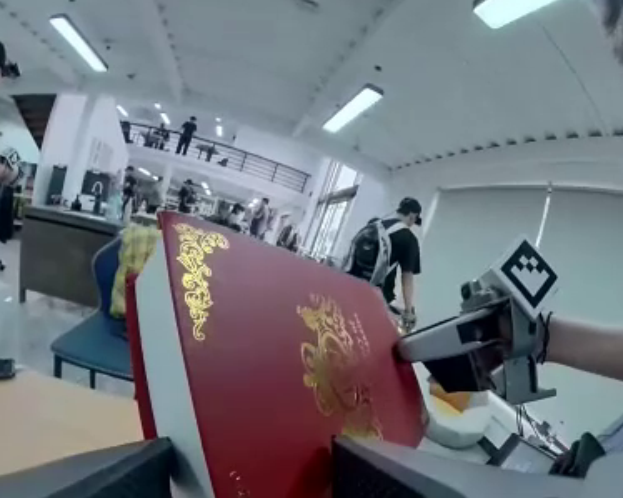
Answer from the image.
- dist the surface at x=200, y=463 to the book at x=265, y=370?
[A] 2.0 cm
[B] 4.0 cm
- B
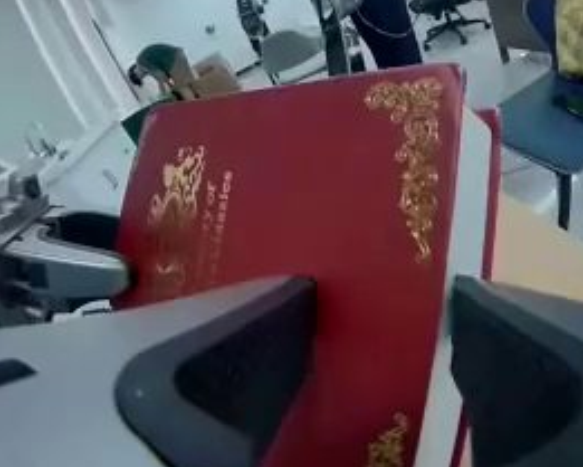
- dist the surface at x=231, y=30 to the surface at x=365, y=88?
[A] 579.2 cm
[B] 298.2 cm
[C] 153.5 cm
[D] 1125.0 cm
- A
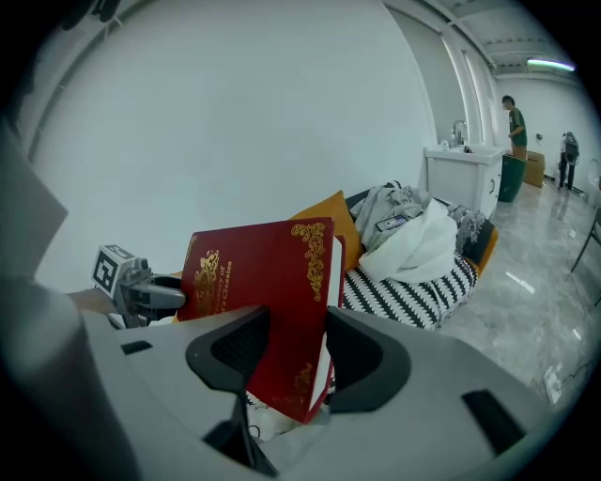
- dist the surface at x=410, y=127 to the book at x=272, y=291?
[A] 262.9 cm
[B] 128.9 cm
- B
